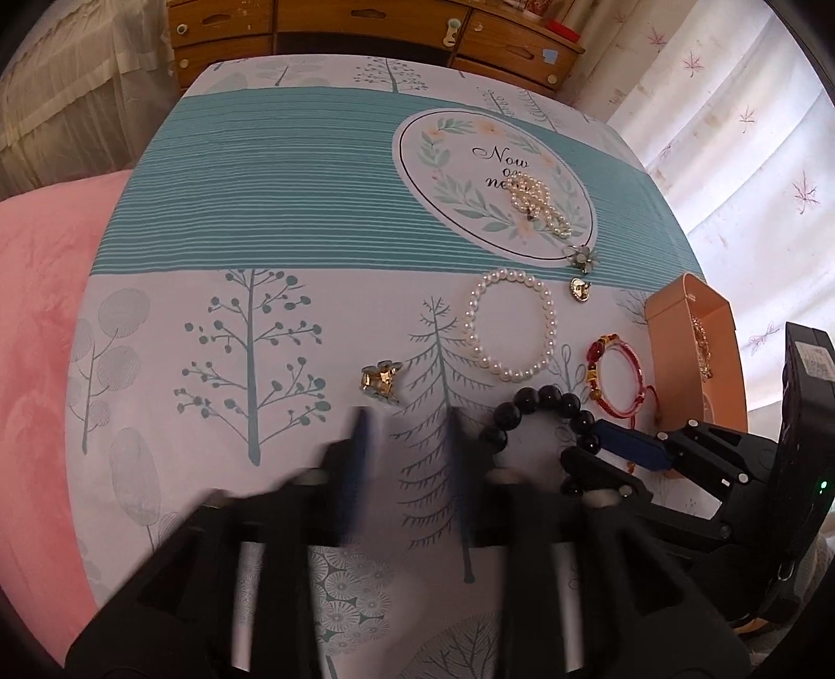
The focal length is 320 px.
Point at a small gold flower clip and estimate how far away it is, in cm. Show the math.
Position in the image: (380, 379)
Opposite edges: (377, 396), (383, 360)
Size in the image = sqrt((383 - 377)**2 + (396 - 360)**2) = 36 px
Real size ~ 1.8 cm
Distance = focal length * real size / size in the image = 320 * 1.8 / 36 = 16.0 cm
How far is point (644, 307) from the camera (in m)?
0.238
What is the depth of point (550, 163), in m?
0.286
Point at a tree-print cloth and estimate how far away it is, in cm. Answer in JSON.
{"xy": [235, 220], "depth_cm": 17.8}
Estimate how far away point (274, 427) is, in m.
0.142
